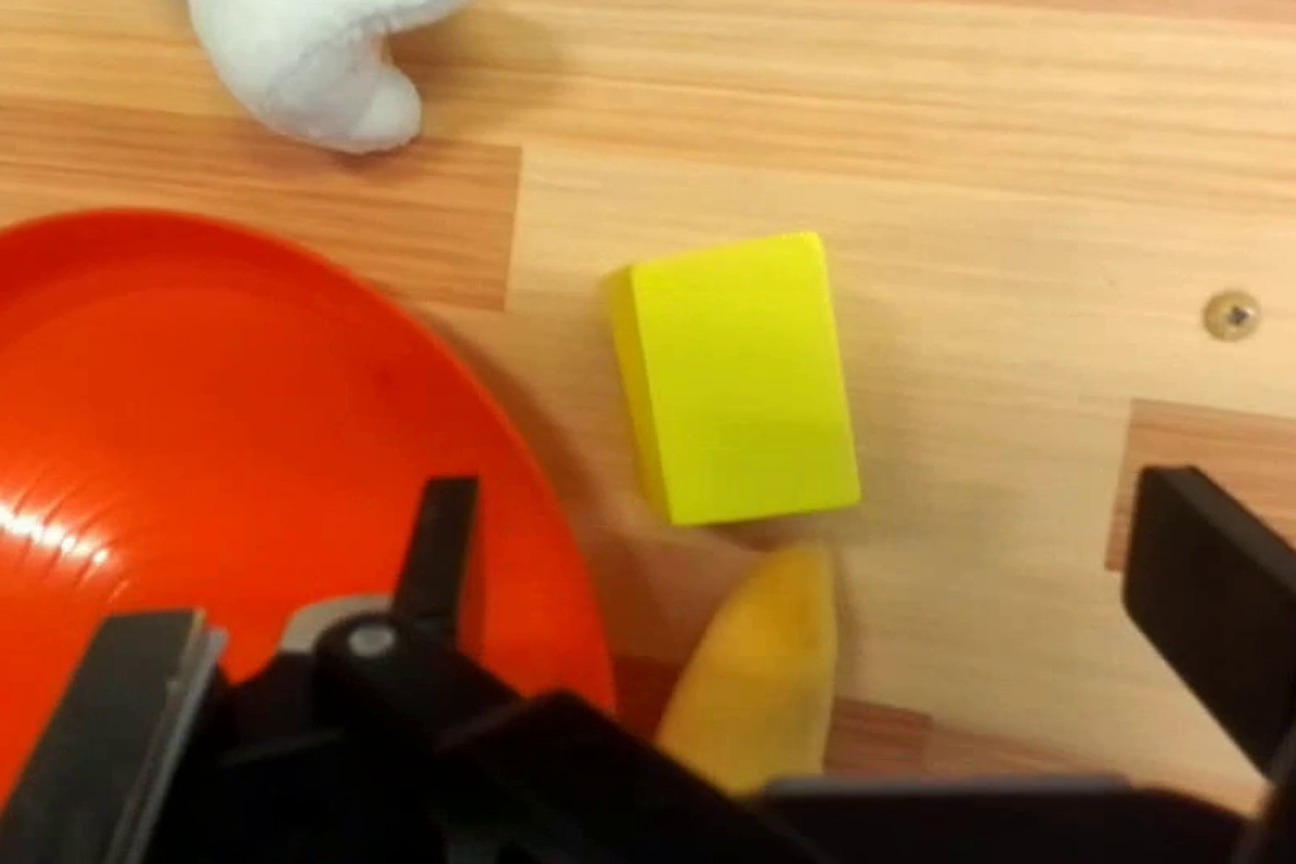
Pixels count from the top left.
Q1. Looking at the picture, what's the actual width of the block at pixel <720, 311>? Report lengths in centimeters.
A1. Approximately 3.8 centimeters.

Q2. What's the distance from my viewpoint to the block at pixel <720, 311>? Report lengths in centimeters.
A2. Approximately 19.9 centimeters.

